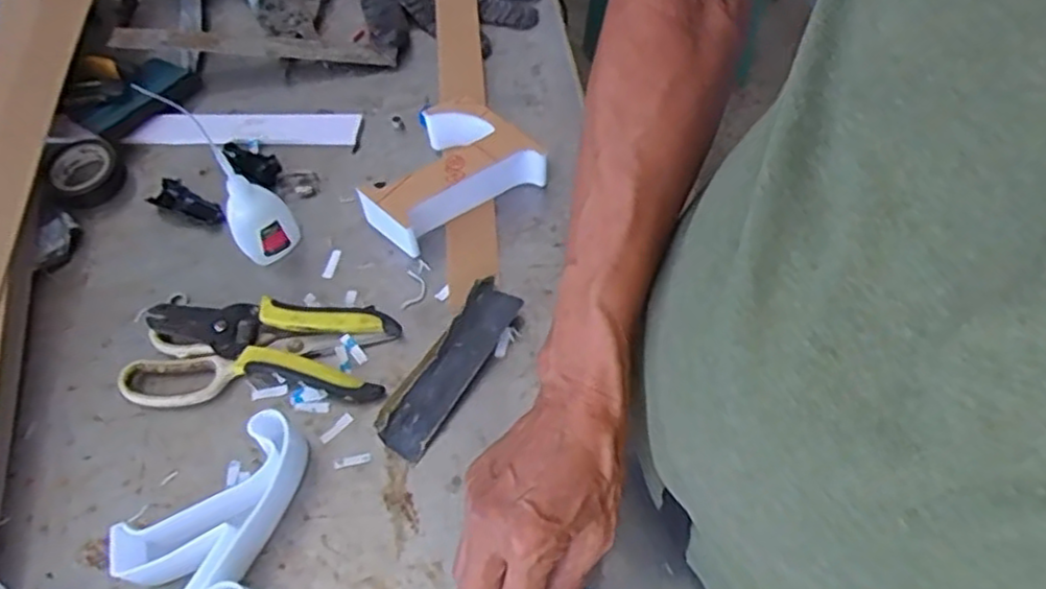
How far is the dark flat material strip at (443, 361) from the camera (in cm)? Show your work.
Endpoints: (499, 291), (389, 449)
Real size ≈ 13.0 cm
Size in the image = √((499 - 389)² + (449 - 291)²) = 193 px
Focal length ≈ 740 px
Depth = focal length · real size / size in the image = 740 · 13.0 / 193 = 49.8 cm
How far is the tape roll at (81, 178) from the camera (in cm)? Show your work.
Endpoints: (45, 173), (126, 173)
Real size ≈ 6.6 cm
Size in the image = 126 - 45 = 81 px
Depth = focal length · real size / size in the image = 740 · 6.6 / 81 = 60.3 cm
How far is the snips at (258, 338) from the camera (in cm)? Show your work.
Endpoints: (143, 312), (402, 336)
Real size ≈ 18.5 cm
Size in the image = √((402 - 143)² + (336 - 312)²) = 260 px
Depth = focal length · real size / size in the image = 740 · 18.5 / 260 = 52.7 cm
